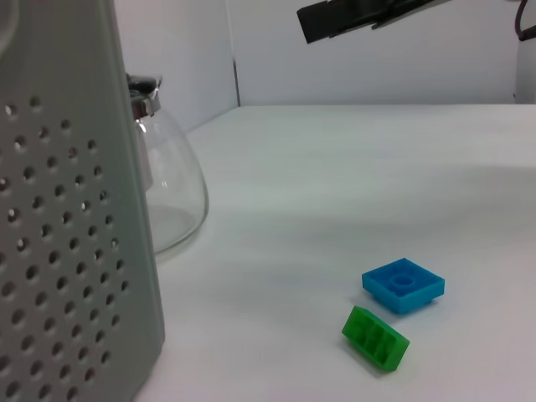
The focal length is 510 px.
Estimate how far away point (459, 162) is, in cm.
48.0
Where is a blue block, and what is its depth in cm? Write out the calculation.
Position in the image: (400, 285)
Edges: (375, 296), (434, 274)
Apparent span = sqrt((434 - 375)**2 + (296 - 274)**2) = 63 px
Actual span ~ 3.5 cm
Depth = focal length * actual span / apparent span = 510 * 3.5 / 63 = 28.3 cm
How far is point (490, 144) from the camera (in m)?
0.517
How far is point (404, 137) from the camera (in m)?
0.567
